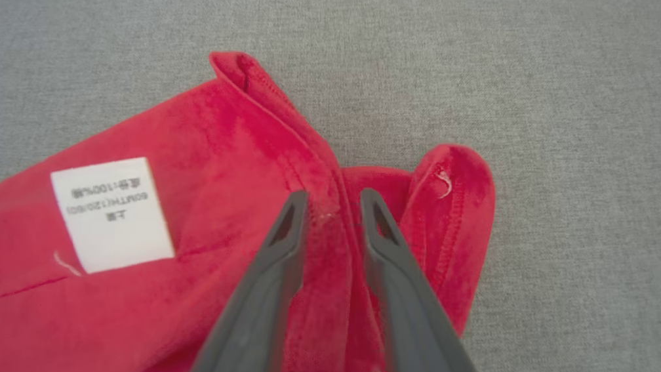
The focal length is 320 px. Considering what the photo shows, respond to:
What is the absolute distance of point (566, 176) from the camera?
139 millimetres

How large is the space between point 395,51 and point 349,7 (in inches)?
1.53

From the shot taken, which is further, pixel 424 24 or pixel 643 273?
pixel 424 24

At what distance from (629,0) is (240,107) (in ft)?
0.739

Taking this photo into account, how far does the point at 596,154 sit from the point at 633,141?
0.072 ft

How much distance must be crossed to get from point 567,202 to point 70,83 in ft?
0.835

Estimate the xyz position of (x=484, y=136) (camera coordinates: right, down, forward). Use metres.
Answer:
(0.072, -0.024, 0.147)

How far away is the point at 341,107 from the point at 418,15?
0.070m

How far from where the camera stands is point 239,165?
0.145 metres

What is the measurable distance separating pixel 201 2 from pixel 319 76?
0.289 feet

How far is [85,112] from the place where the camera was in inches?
6.56

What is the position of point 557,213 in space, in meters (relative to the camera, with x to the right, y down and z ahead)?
(0.100, 0.012, 0.135)

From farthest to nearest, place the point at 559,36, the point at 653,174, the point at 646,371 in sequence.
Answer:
the point at 559,36 > the point at 653,174 > the point at 646,371

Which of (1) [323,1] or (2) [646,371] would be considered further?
(1) [323,1]

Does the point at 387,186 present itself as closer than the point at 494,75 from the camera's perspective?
Yes

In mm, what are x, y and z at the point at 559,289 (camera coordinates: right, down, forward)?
(95, 43, 126)

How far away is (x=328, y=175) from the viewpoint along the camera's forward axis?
13.1 centimetres

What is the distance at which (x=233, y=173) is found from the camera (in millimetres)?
144

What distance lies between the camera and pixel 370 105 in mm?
155

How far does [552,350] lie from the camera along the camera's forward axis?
121 millimetres

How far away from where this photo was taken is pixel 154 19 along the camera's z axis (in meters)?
0.185

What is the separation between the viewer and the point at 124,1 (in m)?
0.192

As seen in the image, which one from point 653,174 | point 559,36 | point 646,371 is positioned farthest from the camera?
point 559,36
